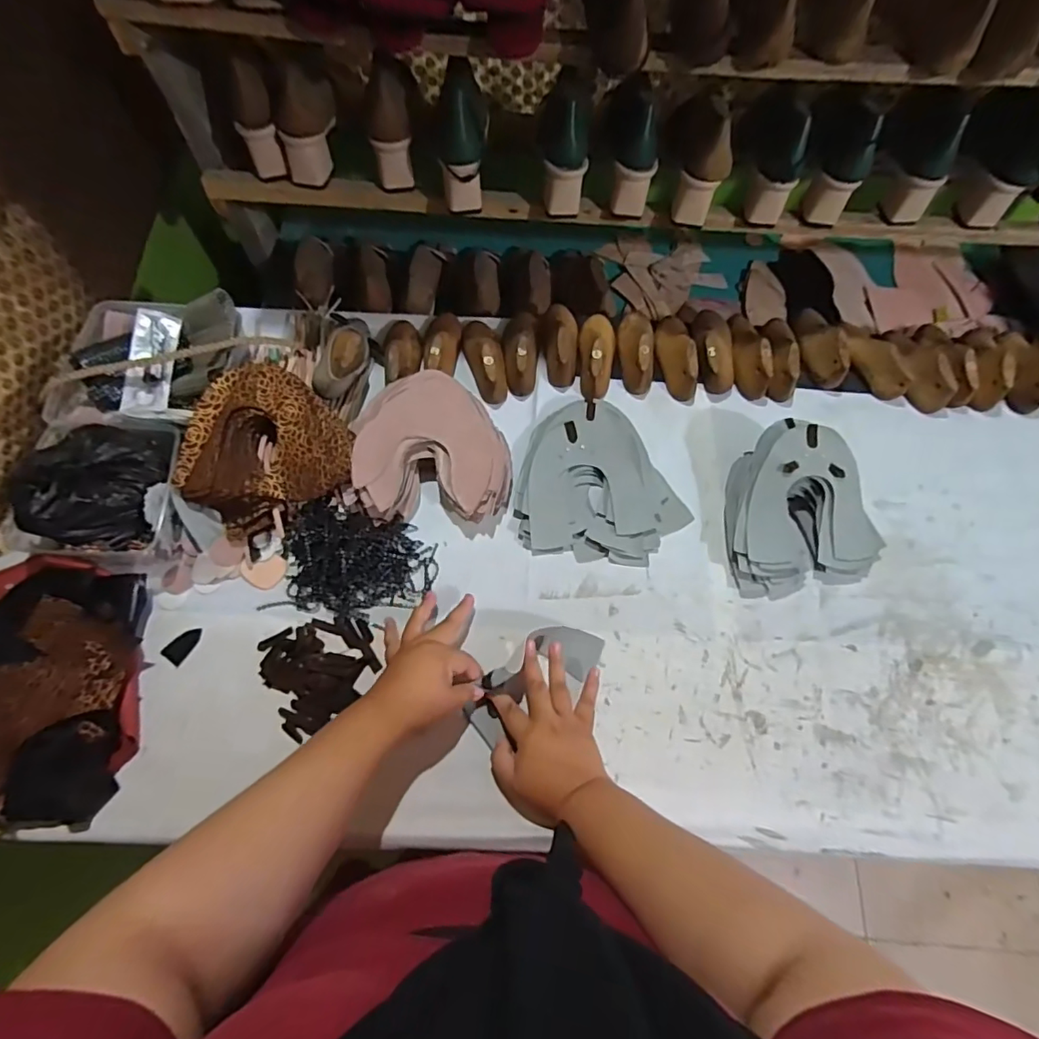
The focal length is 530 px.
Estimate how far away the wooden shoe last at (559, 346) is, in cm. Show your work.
Opposite edges: (559, 304), (559, 389)
Physical size: about 12.1 cm
Size in pixels = 389 - 304 = 85 px
Depth = focal length * physical size / size in pixels = 530 * 12.1 / 85 = 75.4 cm
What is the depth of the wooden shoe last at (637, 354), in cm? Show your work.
Opposite edges: (635, 311), (634, 395)
Physical size: about 12.0 cm
Size in pixels = sqrt((635 - 634)^2 + (395 - 311)^2) = 84 px
Depth = focal length * physical size / size in pixels = 530 * 12.0 / 84 = 75.7 cm
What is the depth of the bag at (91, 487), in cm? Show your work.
Opposite edges: (9, 481), (166, 481)
Physical size: about 17.6 cm
Size in pixels = 166 - 9 = 157 px
Depth = focal length * physical size / size in pixels = 530 * 17.6 / 157 = 59.4 cm
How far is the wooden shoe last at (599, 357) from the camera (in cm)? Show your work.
Opposite edges: (596, 314), (599, 399)
Physical size: about 12.0 cm
Size in pixels = sqrt((599 - 596)^2 + (399 - 314)^2) = 85 px
Depth = focal length * physical size / size in pixels = 530 * 12.0 / 85 = 74.8 cm
